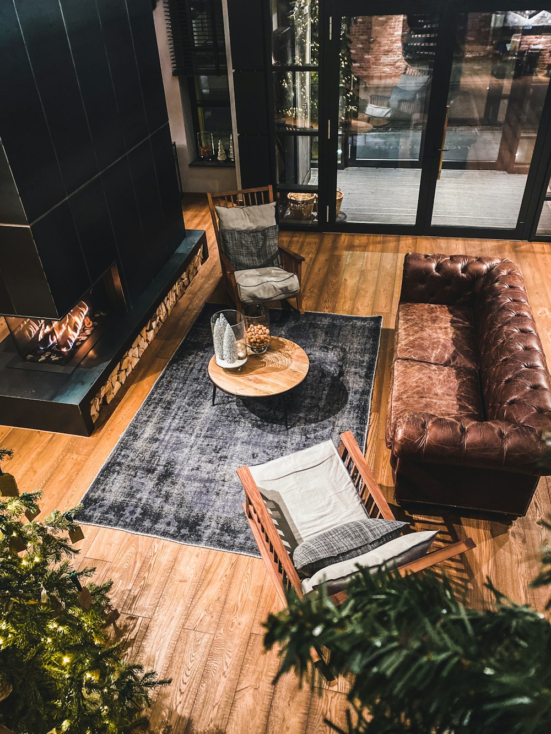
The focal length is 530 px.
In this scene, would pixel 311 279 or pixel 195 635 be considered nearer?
pixel 195 635

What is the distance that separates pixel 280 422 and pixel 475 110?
3.78m

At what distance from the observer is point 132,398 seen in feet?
13.1

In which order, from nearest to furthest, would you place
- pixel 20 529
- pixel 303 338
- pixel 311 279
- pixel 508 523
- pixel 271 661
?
pixel 20 529, pixel 271 661, pixel 508 523, pixel 303 338, pixel 311 279

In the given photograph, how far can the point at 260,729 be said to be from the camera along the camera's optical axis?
220cm

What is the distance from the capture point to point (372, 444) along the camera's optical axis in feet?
11.5

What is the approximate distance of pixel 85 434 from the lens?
142 inches

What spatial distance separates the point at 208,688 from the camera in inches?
92.0

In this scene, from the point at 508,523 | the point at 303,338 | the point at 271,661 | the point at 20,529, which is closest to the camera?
the point at 20,529

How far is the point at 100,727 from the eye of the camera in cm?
197

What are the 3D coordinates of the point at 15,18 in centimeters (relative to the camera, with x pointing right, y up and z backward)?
(-130, 175, -265)

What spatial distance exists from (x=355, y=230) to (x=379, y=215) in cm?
32

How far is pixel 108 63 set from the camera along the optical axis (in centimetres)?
359

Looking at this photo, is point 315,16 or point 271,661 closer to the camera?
point 271,661

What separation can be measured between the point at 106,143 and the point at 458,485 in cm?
319

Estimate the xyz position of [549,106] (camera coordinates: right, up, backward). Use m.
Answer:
(2.59, 2.46, -5.00)

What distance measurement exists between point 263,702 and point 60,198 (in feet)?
9.56

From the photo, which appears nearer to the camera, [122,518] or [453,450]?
[453,450]

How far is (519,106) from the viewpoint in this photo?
509cm

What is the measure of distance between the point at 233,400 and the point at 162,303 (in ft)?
4.12

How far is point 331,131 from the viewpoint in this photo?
18.4 ft

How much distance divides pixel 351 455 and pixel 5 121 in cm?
242

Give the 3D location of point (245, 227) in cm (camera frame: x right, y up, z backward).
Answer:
(-27, 124, -470)
